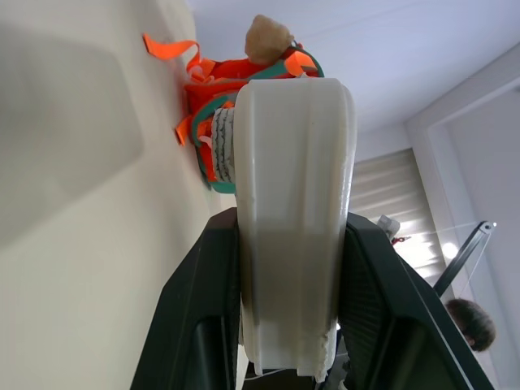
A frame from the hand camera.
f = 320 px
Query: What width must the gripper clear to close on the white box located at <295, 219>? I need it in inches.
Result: I'd estimate 1 inch.
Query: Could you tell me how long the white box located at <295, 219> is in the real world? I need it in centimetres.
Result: It comes to about 8 centimetres.
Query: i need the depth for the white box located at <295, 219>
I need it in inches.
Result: It's roughly 3 inches from the lens.
